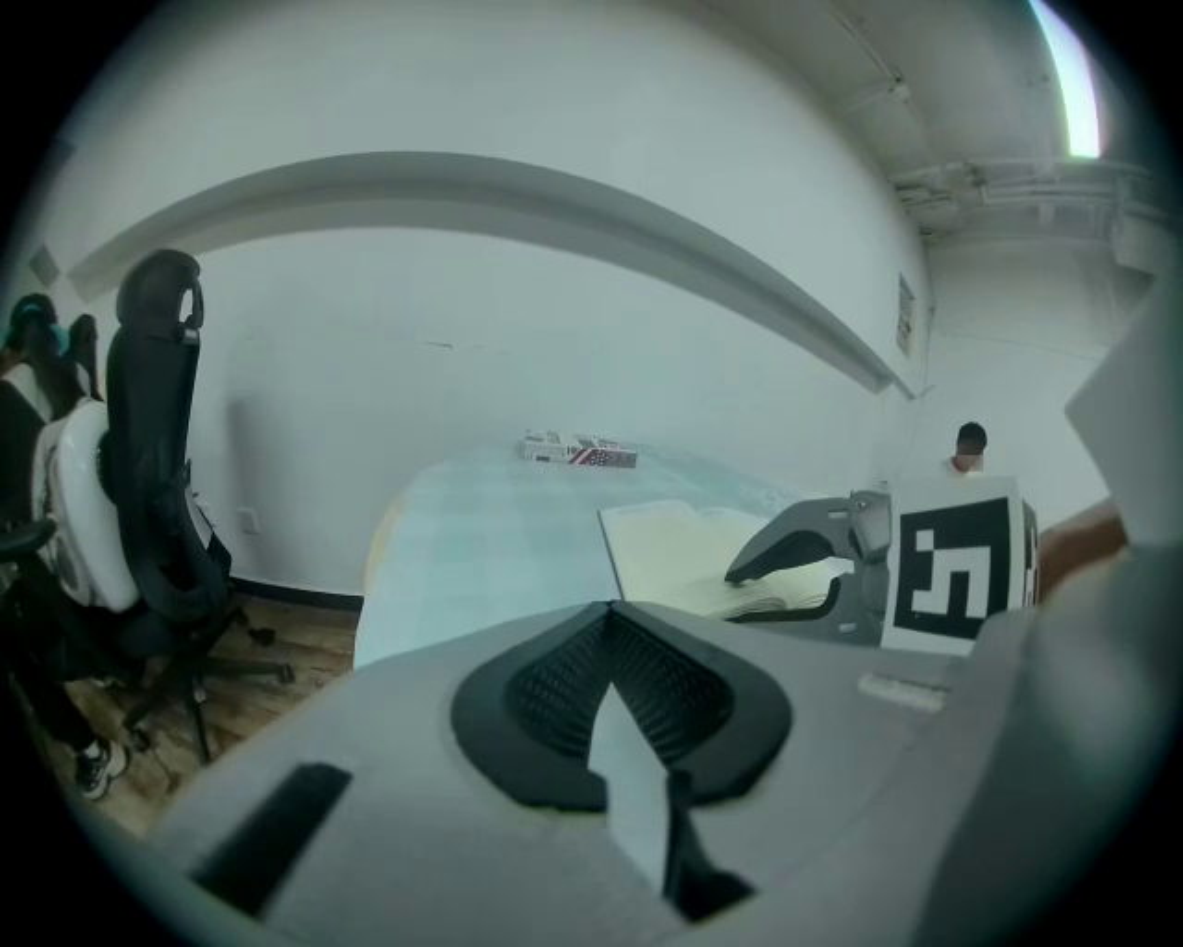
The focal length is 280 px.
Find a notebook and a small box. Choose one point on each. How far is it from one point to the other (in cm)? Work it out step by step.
Notebook: at (647, 541), depth ≈ 31.9 cm
Small box: at (544, 444), depth ≈ 58.9 cm
Gap across the image ≈ 22.0 cm
Depth gap = 58.9 - 31.9 = 27.0 cm
Straight-line distance = √(gap across the image² + depth gap²) = √(22.0² + 27.0²) = 34.8 cm
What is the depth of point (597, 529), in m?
0.34
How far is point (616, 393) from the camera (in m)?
0.91
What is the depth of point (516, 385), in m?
0.81
